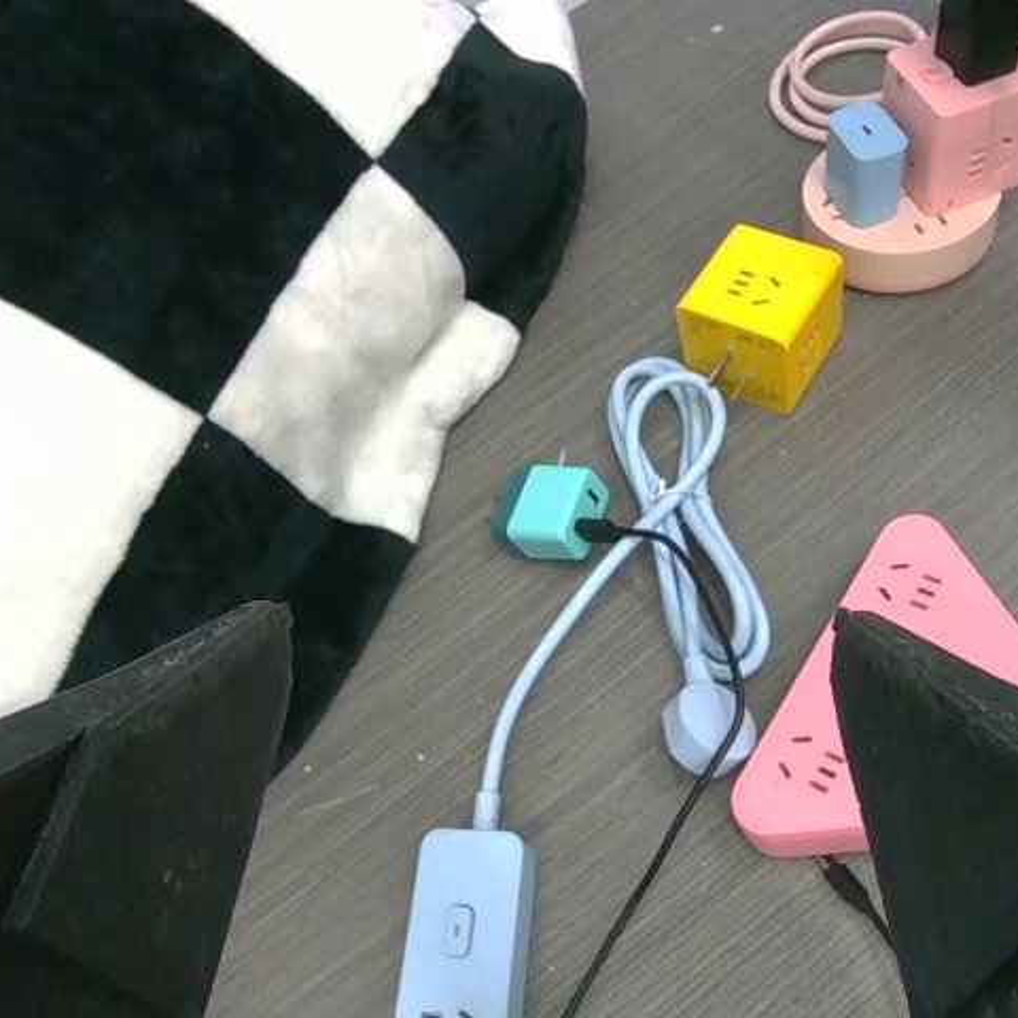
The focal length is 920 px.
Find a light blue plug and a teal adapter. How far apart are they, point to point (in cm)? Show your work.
Light blue plug: at (864, 147), depth ~ 43.6 cm
Teal adapter: at (558, 497), depth ~ 42.6 cm
Offset across the image ~ 22.2 cm
Depth offset = 43.6 - 42.6 = 1.0 cm
Total distance = sqrt(offset across the image**2 + depth offset**2) = sqrt(22.2**2 + 1.0**2) = 22.2 cm
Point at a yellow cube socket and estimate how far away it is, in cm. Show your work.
Location: (758, 312)
Edge pixels: (719, 382), (808, 244)
Size in the image = sqrt((808 - 719)**2 + (382 - 244)**2) = 164 px
Actual size ~ 7.6 cm
Depth = focal length * actual size / size in the image = 920 * 7.6 / 164 = 42.6 cm
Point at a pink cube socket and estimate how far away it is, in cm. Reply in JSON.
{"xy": [976, 126], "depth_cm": 42.0}
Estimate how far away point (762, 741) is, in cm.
35.6
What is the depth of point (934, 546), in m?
0.374
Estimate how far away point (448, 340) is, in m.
0.488
